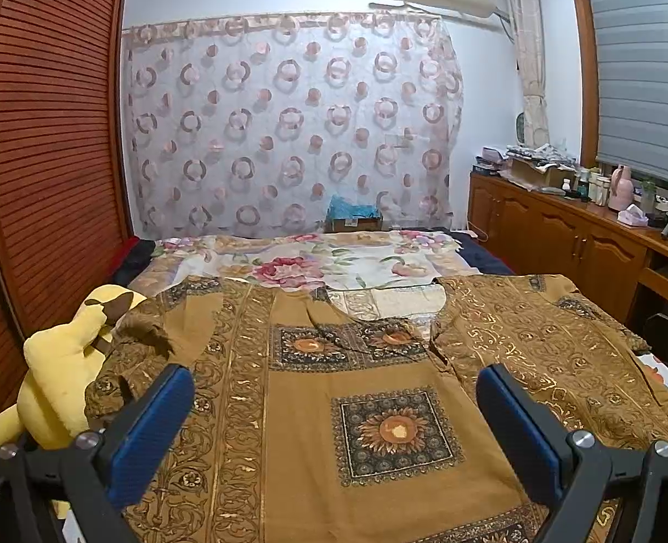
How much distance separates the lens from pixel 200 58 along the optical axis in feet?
5.56

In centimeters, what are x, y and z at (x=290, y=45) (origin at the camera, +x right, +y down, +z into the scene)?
(-27.4, -141.2, 176.1)

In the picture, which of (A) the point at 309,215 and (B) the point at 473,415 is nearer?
(B) the point at 473,415

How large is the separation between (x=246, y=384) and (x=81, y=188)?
99.2cm

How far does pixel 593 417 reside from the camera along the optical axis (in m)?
0.22

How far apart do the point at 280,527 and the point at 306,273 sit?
1066 millimetres

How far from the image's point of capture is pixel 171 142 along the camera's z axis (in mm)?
1875

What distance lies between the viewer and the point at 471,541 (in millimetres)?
153

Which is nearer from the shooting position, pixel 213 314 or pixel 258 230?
pixel 213 314

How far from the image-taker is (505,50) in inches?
73.56

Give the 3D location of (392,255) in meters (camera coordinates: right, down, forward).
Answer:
(0.238, -0.064, 1.363)

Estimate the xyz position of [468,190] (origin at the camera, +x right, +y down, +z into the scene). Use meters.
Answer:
(0.987, -0.596, 2.289)

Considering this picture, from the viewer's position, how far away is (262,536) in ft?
0.55

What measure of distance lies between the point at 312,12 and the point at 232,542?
2367 millimetres

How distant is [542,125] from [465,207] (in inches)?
33.66

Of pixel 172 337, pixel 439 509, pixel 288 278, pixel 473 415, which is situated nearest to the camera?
pixel 439 509

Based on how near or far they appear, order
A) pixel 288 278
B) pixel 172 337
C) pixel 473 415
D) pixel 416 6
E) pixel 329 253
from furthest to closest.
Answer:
1. pixel 416 6
2. pixel 329 253
3. pixel 288 278
4. pixel 172 337
5. pixel 473 415

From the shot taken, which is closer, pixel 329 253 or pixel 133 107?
pixel 329 253

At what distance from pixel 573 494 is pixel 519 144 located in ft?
8.60

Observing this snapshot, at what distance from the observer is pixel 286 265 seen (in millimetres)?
1280

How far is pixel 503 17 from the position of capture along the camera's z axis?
5.582 feet

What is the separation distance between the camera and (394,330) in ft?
1.31

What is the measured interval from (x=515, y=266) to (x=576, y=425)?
187.1 centimetres
